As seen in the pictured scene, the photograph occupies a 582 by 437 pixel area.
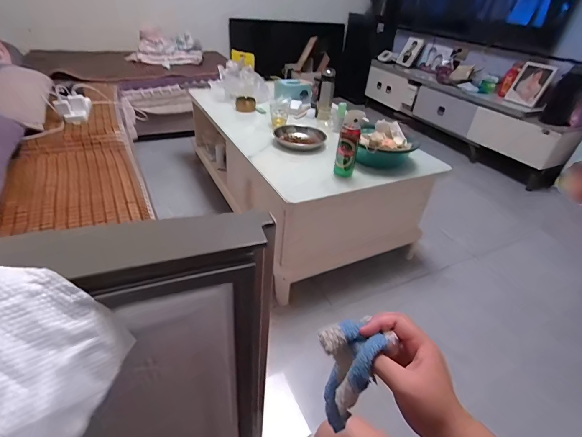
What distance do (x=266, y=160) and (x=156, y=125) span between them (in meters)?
1.374

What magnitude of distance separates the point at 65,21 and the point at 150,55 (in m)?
0.574

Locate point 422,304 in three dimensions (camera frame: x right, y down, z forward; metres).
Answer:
(0.536, 0.353, 1.309)

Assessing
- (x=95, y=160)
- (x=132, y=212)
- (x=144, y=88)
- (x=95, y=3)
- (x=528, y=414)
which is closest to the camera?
(x=132, y=212)

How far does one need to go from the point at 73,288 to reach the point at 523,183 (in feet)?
8.397

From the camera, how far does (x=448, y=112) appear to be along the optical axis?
2.461 metres

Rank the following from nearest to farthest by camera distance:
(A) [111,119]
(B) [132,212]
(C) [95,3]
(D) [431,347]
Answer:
1. (D) [431,347]
2. (B) [132,212]
3. (A) [111,119]
4. (C) [95,3]

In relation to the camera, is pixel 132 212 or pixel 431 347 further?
pixel 132 212

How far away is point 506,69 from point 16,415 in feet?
9.743

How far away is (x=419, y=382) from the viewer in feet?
0.943

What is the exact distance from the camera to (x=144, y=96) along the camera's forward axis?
6.384ft

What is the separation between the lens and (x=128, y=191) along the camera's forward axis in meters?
0.935

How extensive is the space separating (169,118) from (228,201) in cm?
102.4

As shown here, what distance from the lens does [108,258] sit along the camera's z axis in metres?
0.345

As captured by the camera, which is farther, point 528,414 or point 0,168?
point 528,414

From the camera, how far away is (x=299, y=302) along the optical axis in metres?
1.145

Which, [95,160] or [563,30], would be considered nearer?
[95,160]

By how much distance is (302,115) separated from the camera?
1483 mm

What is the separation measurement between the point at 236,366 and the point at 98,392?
0.582 ft

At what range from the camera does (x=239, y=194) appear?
1.342 metres

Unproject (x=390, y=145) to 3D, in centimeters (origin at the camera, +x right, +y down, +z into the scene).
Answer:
(33.2, -24.3, 106.9)

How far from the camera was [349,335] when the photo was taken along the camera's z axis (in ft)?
1.089

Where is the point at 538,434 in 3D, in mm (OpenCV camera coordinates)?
(1202, 1049, 1554)
